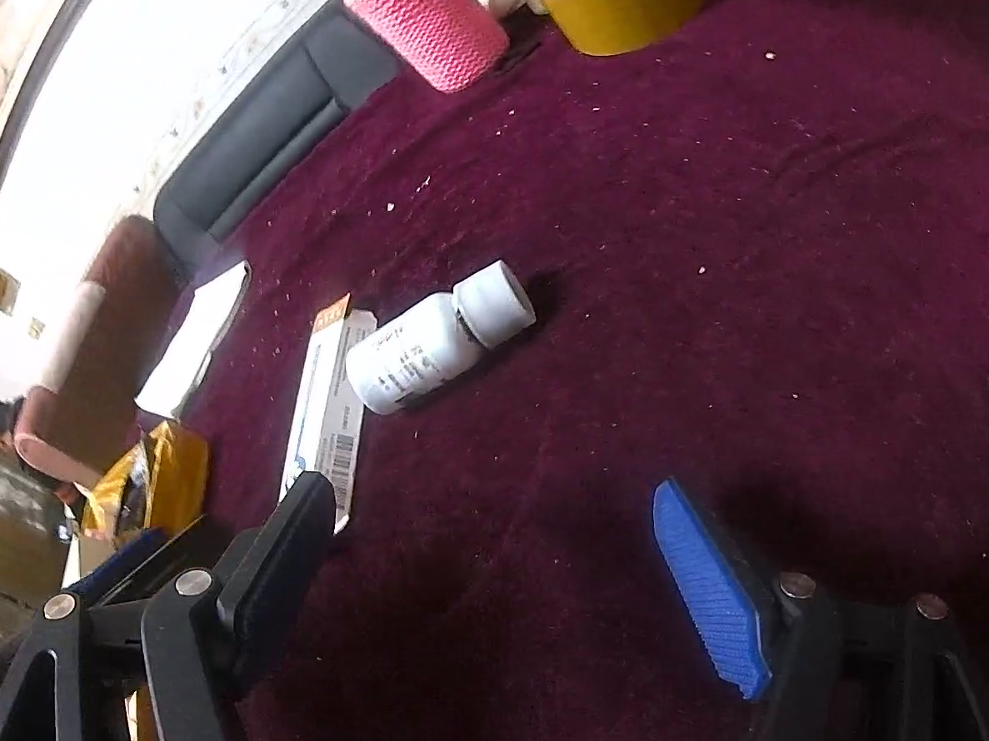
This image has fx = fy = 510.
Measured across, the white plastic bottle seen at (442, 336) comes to 3cm.
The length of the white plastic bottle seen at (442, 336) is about 8cm.
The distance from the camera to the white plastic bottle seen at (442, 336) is 20cm.
